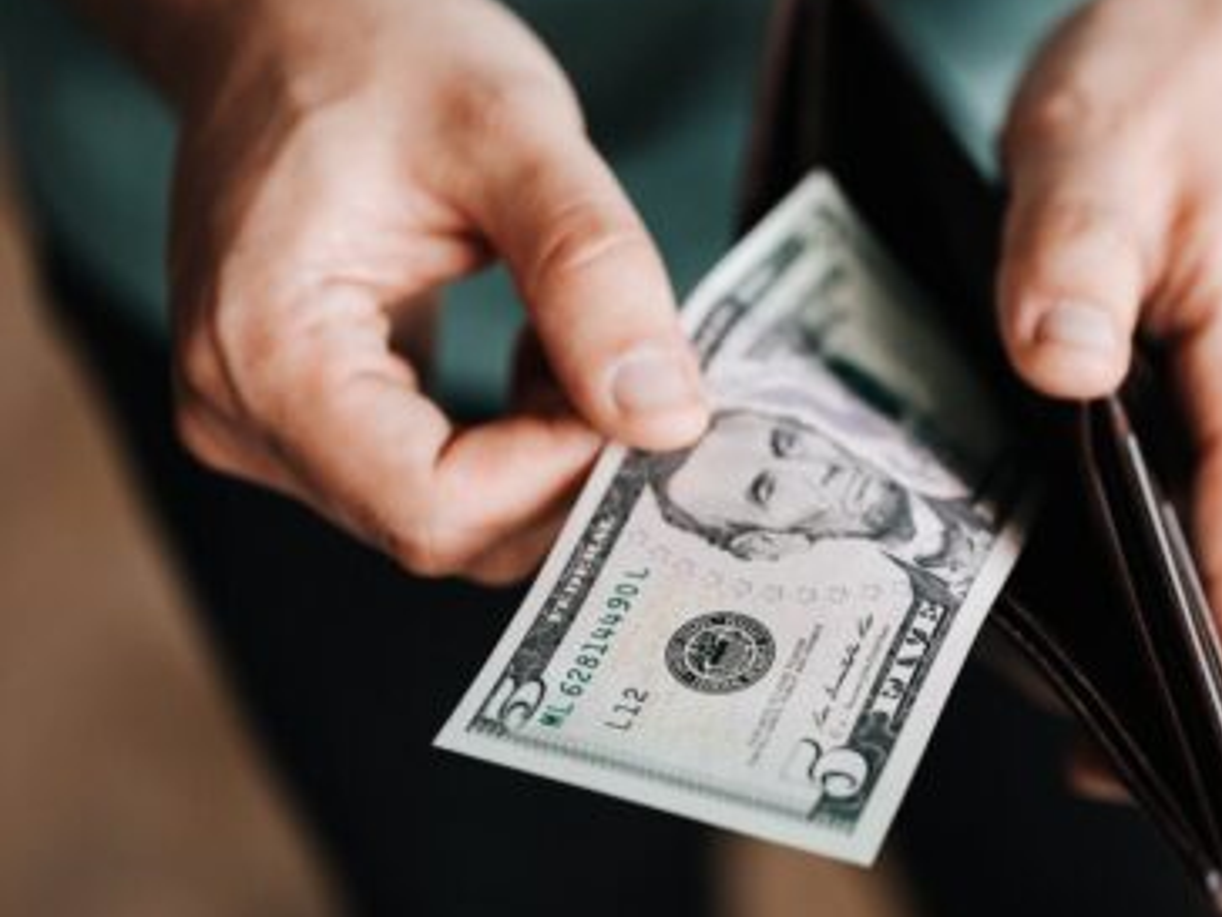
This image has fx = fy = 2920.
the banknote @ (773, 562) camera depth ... 0.449 metres
